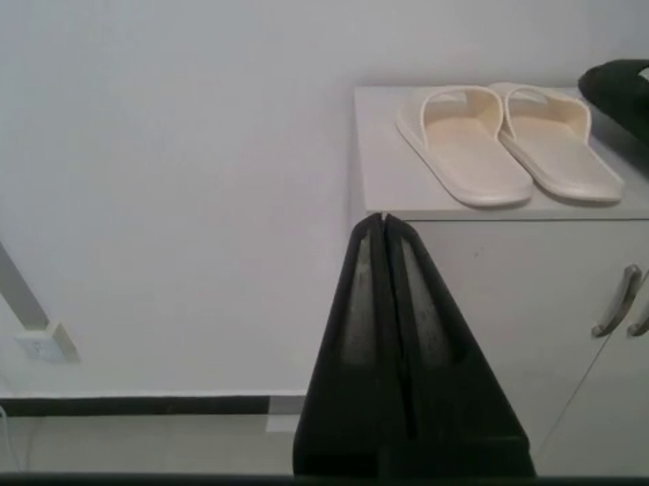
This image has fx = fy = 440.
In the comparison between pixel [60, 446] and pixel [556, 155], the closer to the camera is pixel [556, 155].
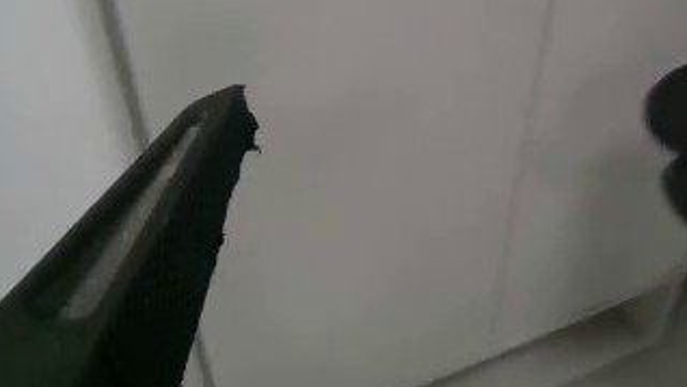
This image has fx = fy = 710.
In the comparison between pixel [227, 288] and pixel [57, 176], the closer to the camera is pixel [227, 288].
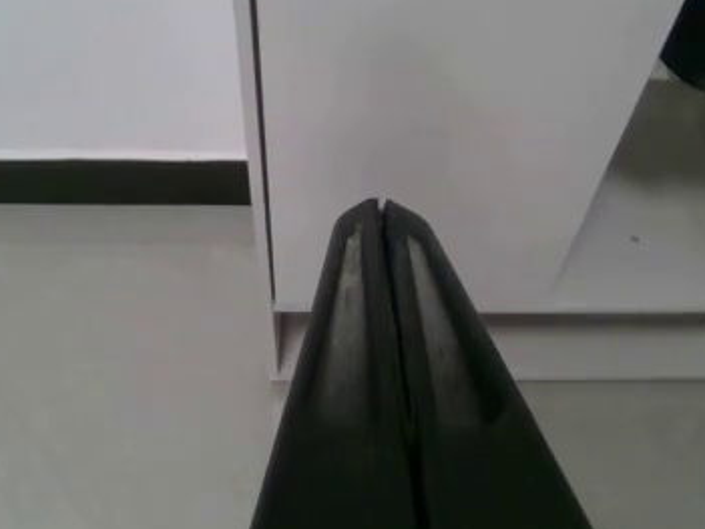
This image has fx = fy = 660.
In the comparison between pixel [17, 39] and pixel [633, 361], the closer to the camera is pixel [17, 39].
